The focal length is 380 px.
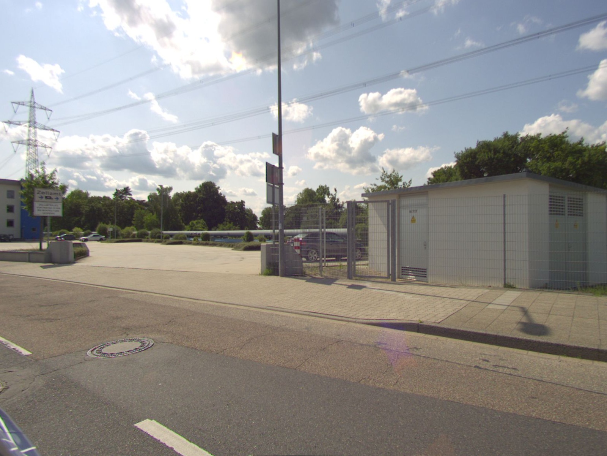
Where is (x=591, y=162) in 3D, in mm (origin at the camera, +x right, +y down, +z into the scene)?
(35406, -7781, 47053)

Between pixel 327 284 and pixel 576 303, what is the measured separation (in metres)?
4.78

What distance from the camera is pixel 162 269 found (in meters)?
13.2

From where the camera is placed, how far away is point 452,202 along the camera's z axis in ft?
35.5

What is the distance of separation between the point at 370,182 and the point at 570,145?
2974cm

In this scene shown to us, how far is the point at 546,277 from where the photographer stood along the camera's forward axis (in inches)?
374

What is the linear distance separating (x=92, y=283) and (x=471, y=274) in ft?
34.8

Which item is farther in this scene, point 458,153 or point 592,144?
point 458,153

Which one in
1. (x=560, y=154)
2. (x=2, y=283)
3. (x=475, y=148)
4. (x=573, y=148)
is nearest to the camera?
(x=2, y=283)

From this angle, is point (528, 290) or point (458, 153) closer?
point (528, 290)

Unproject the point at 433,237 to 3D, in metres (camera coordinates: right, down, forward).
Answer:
(3.90, 0.27, 11.37)

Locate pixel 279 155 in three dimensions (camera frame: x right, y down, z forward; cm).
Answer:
(-71, -204, 1102)

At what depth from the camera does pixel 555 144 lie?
5217 cm

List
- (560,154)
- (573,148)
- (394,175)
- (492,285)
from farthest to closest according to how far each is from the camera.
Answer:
(560,154)
(573,148)
(394,175)
(492,285)

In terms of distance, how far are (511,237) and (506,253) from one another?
433mm

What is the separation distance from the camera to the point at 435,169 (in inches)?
3144

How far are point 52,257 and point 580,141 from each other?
60483 millimetres

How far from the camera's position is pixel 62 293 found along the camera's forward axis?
8.71 metres

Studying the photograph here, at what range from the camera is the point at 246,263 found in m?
15.3

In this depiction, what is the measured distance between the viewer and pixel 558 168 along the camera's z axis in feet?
161

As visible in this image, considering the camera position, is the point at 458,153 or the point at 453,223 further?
the point at 458,153

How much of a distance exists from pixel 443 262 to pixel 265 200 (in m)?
5.51

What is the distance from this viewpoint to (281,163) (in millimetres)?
11067
